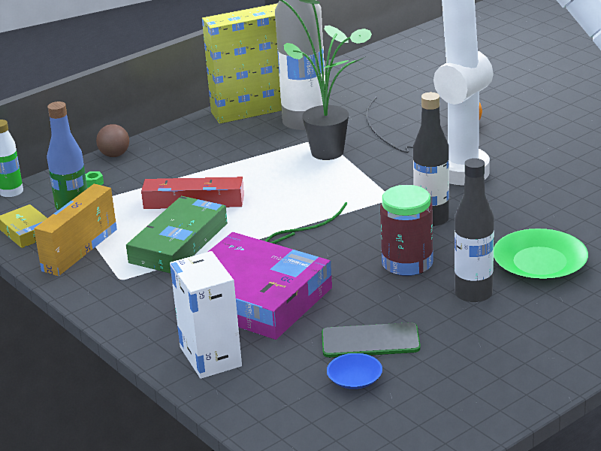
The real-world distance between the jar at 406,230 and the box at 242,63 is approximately 67 cm.
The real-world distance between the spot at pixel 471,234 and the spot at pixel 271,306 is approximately 32 cm.
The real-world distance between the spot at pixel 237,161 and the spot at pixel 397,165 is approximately 30 cm.
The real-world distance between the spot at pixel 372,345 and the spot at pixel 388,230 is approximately 22 cm.
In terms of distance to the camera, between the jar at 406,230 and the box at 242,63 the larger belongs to the box.
